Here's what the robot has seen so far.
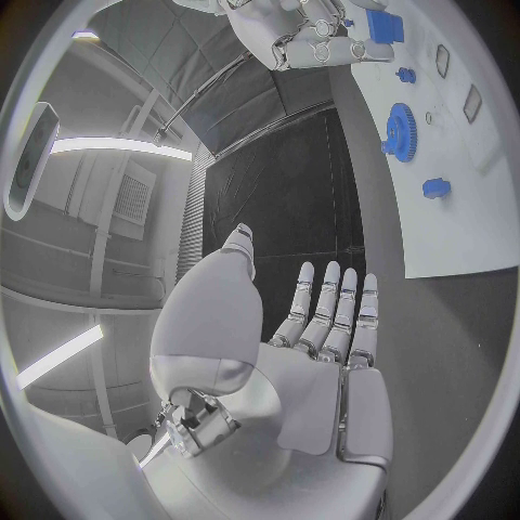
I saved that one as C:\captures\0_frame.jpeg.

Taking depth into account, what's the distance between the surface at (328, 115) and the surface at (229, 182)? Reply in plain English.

0.88 m or so.

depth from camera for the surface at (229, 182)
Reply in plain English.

I'd say 1.19 m.

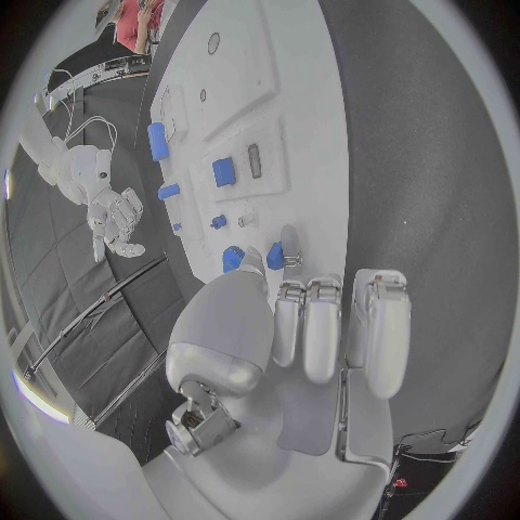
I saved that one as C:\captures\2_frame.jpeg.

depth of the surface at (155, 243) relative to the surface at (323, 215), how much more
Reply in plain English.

Close to 0.68 m.

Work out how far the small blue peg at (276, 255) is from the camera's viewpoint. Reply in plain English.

Roughly 0.14 m.

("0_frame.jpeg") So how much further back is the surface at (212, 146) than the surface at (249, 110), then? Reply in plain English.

About 0.30 m.

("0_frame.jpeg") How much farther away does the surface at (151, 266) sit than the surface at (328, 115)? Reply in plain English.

It's 1.30 m deeper.

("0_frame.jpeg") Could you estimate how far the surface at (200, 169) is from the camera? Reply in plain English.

About 1.55 m.

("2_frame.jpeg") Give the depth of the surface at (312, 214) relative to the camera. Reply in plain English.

Depth: 0.11 m.

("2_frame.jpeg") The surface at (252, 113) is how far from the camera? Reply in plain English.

0.11 m.

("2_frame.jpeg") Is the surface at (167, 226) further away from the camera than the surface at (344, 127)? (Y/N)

Y

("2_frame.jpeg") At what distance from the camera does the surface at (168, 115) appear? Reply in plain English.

Maybe 0.16 m.

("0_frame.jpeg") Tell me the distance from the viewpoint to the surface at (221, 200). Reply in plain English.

1.25 m from the camera.

